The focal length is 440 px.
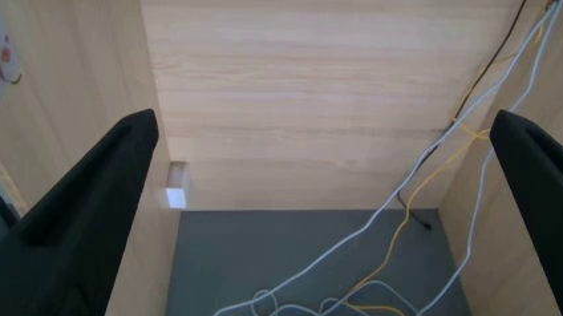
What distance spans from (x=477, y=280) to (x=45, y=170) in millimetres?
977

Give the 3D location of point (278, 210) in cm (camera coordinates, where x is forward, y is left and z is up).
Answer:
(123.2, 0.6, -14.5)

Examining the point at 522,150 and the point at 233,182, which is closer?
the point at 522,150

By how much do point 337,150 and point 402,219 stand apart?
308 mm

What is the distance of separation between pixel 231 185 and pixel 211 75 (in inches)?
13.66

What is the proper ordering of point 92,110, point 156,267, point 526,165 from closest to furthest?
point 526,165 → point 92,110 → point 156,267

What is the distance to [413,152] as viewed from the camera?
1.09 m

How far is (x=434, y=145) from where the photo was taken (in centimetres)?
106.2

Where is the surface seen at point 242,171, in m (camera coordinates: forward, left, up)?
(1.107, 0.093, -0.036)

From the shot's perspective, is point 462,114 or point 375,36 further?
point 462,114

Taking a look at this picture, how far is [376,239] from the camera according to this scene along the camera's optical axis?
1184mm

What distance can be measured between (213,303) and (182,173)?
0.32m

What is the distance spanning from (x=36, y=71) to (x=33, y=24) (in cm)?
3.9

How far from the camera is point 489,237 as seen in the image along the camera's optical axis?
1.00m

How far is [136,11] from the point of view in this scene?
747 mm

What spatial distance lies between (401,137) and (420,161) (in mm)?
102

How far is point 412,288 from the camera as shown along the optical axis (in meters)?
1.11

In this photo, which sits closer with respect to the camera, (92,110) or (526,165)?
(526,165)

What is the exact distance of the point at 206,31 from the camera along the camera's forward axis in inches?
32.13

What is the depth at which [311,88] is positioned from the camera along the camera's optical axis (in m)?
0.93

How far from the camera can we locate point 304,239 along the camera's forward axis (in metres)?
1.18

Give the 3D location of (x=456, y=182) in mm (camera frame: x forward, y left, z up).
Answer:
(1142, -453, -65)

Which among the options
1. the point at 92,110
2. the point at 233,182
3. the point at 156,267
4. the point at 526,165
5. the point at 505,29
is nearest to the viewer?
the point at 526,165
